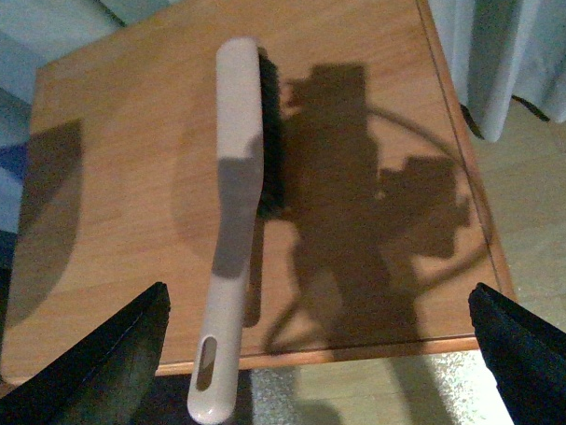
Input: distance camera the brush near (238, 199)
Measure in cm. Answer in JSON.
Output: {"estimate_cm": 28.1}
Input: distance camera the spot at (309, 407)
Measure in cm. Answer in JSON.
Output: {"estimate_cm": 74.8}
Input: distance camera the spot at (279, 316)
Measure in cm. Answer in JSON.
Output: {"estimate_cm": 29.6}
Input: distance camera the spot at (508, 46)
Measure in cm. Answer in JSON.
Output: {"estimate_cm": 48.5}
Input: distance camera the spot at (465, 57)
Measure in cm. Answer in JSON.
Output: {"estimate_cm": 58.0}
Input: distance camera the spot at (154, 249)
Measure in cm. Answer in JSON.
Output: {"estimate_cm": 34.8}
